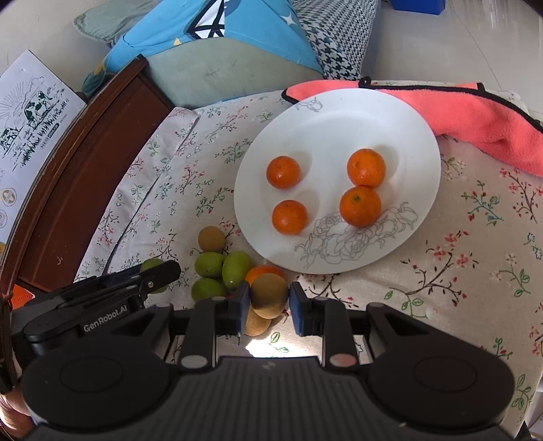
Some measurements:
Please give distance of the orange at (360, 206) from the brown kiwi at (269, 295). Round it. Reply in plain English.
Around 9cm, point to point.
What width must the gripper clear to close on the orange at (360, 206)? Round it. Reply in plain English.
Around 3cm across.
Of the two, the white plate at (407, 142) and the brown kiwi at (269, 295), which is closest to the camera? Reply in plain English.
The brown kiwi is nearer.
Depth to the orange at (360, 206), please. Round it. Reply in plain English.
About 17cm.
